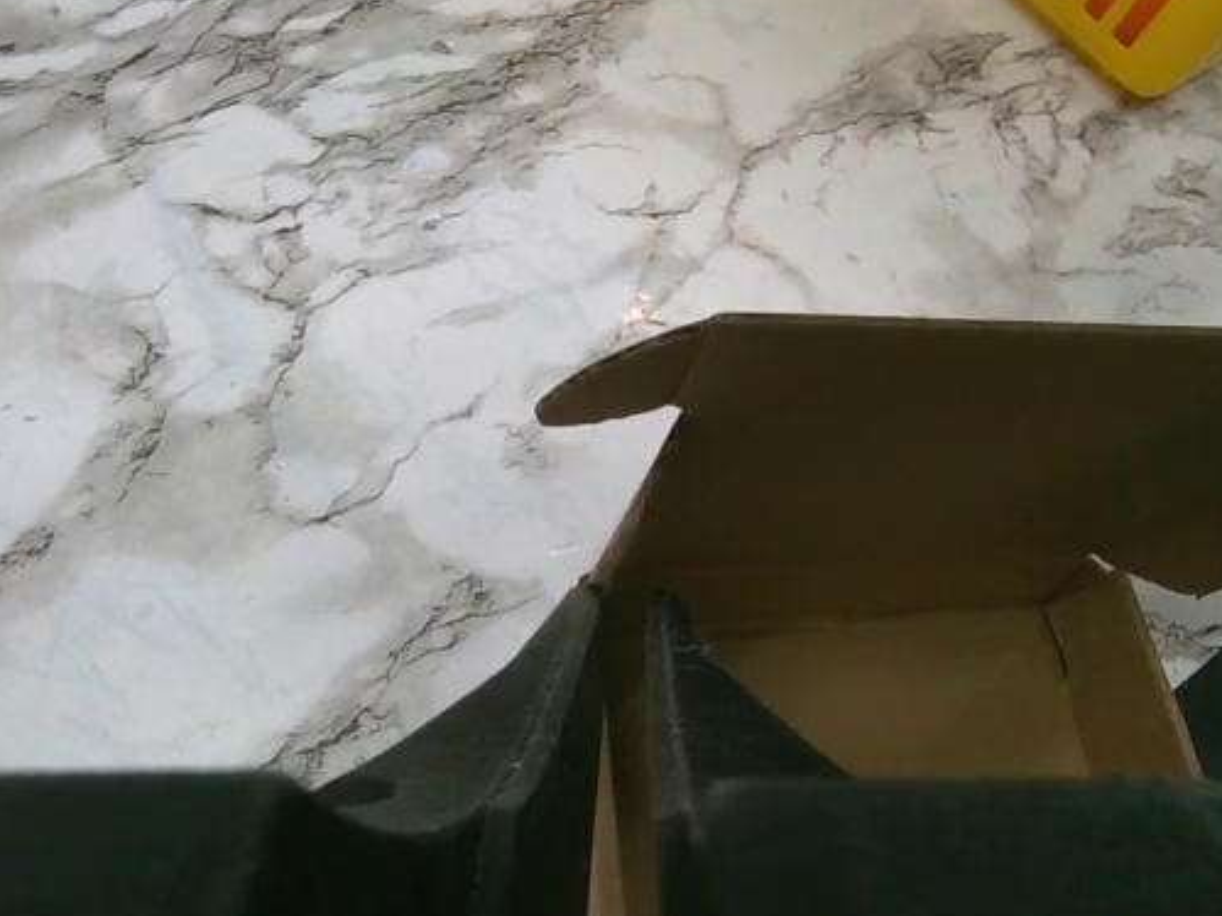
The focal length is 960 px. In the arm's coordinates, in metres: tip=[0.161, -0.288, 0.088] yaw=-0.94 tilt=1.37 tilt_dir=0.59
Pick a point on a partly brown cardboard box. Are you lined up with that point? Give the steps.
Partly brown cardboard box: at (887, 505)
Spot straight below the gripper: (569, 733)
Gap right in the picture ≈ 0.047 m
Gap up in the picture ≈ 0.025 m
Picture right, in the arm's axes = (cos(yaw), sin(yaw)) = (cos(-0.94), sin(-0.94)) = (0.590, -0.808)
Picture up, in the arm's axes = (-sin(yaw), cos(yaw)) = (0.808, 0.590)
Move = gap right × picture right + gap up × picture up = 0.047 × (0.590, -0.808) + 0.025 × (0.808, 0.590) = (0.048, -0.023) m
New position = tip + move = (0.161, -0.288) + (0.048, -0.023) = (0.209, -0.311) m
Distance to move = √(0.048² + (-0.023)²) = 0.053 m
Lined up (within 0.02 m)? 0.053 ≥ 0.02, so no
